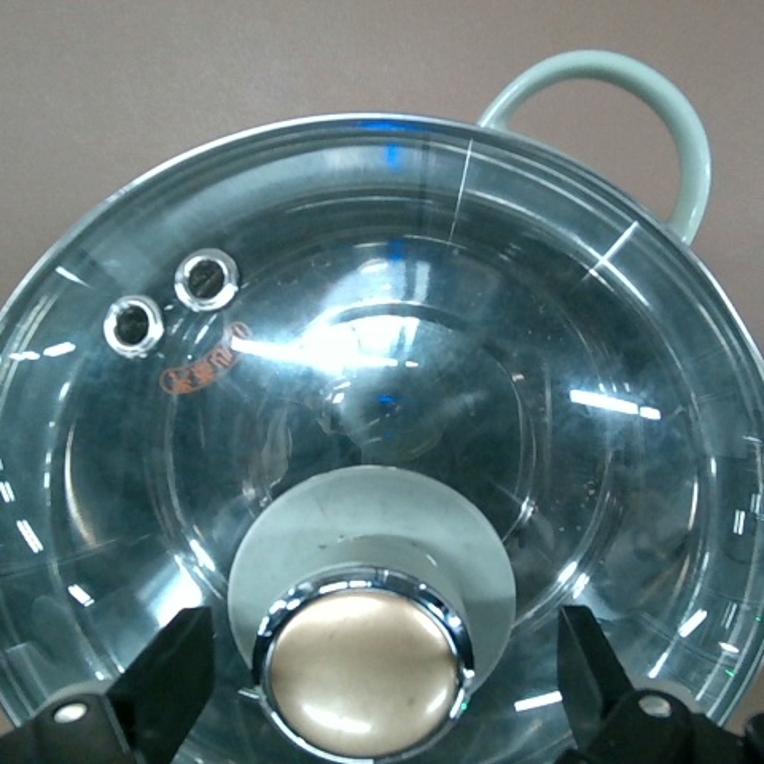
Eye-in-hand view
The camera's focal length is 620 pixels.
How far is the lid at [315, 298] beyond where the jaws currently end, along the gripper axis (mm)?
23 millimetres.
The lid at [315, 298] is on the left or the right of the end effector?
Left.
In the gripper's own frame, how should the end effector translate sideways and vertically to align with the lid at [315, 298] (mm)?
Left: 21 millimetres, up: 87 millimetres.
